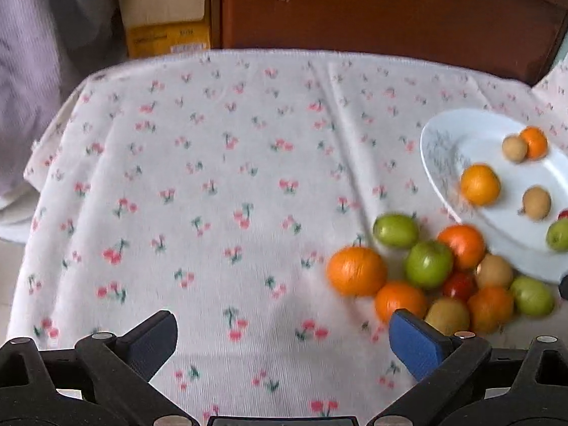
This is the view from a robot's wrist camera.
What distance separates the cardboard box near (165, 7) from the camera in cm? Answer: around 44.0cm
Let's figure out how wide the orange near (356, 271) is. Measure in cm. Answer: around 3.6cm
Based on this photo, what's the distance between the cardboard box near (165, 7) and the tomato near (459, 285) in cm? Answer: around 49.0cm
